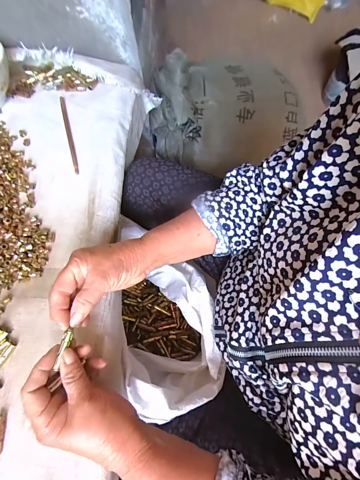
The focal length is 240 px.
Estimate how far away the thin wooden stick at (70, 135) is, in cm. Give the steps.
Edges: (61, 96), (78, 174)
True size ≈ 13.6 cm
Size in pixels = sqrt((78 - 61)^2 + (174 - 96)^2) = 80 px
Distance from the camera = focal length * true size / size in pixels = 240 * 13.6 / 80 = 40.8 cm
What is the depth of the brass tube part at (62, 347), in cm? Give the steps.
Edges: (71, 328), (54, 371)
True size ≈ 4.9 cm
Size in pixels = sqrt((71 - 54)^2 + (371 - 328)^2) = 46 px
Distance from the camera = focal length * true size / size in pixels = 240 * 4.9 / 46 = 25.6 cm
